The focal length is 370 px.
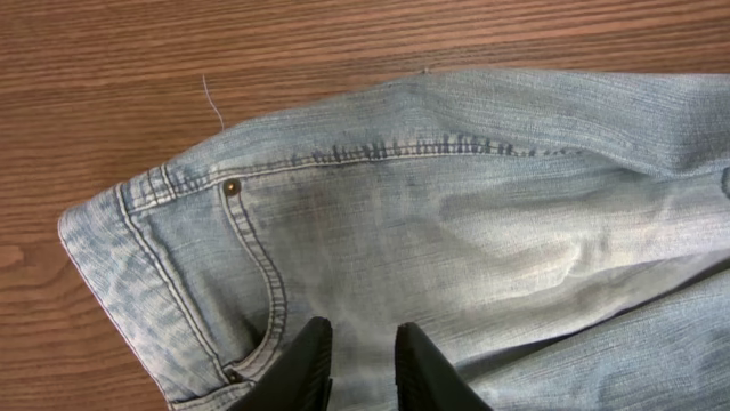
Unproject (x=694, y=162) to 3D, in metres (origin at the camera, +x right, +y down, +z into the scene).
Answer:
(0.169, -0.023, 0.189)

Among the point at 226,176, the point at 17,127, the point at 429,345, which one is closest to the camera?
the point at 429,345

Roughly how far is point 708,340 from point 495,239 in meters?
0.131

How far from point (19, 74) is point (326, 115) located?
0.181 meters

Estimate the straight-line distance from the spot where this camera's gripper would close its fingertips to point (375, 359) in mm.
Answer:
125

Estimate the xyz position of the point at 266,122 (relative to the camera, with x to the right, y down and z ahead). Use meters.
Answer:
(-0.052, -0.043, 0.191)

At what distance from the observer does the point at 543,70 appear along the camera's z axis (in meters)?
0.190

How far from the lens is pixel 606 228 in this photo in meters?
0.198

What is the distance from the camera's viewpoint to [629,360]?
0.202m

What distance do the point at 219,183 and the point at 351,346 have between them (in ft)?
0.378

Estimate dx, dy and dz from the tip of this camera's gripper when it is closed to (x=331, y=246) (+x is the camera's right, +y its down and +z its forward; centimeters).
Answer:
(-1.9, -1.2, 11.3)

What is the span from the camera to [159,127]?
211mm

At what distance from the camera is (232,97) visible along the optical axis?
0.684 feet

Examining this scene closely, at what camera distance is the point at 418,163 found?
0.200m

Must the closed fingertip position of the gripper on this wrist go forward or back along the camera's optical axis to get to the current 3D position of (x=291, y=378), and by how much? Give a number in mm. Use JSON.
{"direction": "back", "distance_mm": 32}

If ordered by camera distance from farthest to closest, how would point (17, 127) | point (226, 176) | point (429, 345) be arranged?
1. point (17, 127)
2. point (226, 176)
3. point (429, 345)

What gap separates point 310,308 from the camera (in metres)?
0.210

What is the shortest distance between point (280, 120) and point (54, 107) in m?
0.138

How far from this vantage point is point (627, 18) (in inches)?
7.77

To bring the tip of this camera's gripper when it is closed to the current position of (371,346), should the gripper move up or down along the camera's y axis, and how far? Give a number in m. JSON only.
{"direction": "down", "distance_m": 0.045}

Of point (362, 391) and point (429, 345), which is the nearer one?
point (429, 345)

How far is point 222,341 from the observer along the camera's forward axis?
204 millimetres

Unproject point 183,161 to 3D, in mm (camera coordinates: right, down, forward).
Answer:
(-92, -23, 185)

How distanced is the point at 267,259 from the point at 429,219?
9.3 centimetres

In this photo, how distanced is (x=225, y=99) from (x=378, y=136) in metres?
0.089

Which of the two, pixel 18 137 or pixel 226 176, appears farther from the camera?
pixel 18 137

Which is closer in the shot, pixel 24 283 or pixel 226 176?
pixel 226 176
